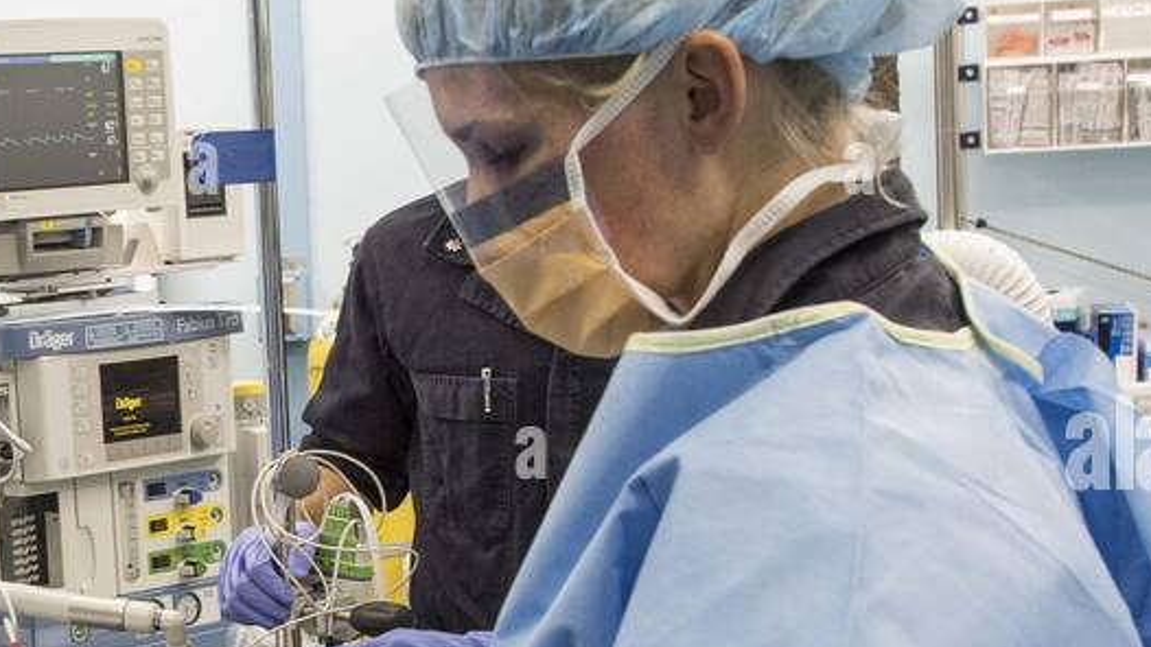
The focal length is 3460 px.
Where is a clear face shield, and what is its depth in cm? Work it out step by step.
Position in the image: (554, 210)
Edge pixels: (388, 103), (742, 263)
Span in the image = sqrt((742 - 388)**2 + (263 - 103)**2) = 388 px
True span ~ 22.5 cm
Distance = focal length * true span / span in the image = 3460 * 22.5 / 388 = 200.6 cm
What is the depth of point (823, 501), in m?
1.791
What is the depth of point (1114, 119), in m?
5.717
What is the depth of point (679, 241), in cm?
196.6
